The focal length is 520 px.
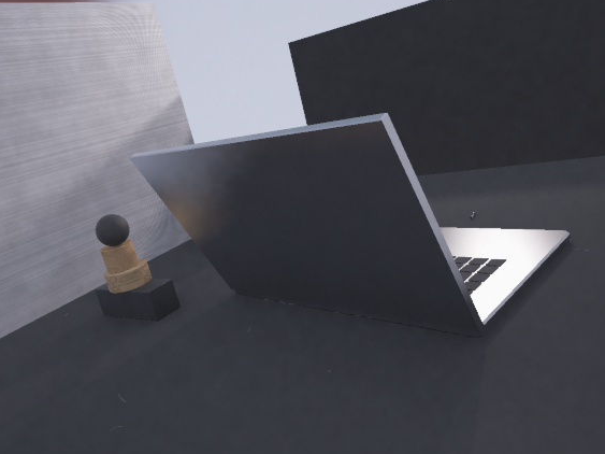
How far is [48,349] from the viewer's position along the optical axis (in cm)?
62.5

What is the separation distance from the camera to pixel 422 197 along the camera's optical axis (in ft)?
1.16

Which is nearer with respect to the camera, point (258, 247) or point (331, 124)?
point (331, 124)

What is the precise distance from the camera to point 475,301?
0.46 m

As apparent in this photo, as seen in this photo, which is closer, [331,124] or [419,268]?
[331,124]

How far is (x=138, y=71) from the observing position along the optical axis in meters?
1.23

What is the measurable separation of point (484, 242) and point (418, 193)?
27.4cm

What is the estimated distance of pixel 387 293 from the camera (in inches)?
17.90

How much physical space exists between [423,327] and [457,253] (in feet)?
0.49

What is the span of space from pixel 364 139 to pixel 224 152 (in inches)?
5.90

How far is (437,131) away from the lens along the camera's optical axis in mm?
1186

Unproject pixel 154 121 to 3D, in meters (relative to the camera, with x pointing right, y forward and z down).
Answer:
(-0.358, 1.262, -0.256)

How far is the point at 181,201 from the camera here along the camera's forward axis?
1.830 feet

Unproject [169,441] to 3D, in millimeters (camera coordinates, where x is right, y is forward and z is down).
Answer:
(-99, 390, 160)

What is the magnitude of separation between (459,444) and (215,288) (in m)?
0.43

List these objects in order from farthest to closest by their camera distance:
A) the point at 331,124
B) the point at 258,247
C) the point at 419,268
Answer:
1. the point at 258,247
2. the point at 419,268
3. the point at 331,124

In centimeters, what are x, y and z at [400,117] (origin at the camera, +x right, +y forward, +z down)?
(23.0, 122.2, -25.6)

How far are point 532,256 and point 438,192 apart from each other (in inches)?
15.14

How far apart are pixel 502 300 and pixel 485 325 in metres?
0.04

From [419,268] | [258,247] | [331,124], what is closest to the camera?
[331,124]

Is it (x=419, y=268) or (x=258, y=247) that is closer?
(x=419, y=268)

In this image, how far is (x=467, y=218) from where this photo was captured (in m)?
0.72

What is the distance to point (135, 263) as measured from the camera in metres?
0.65
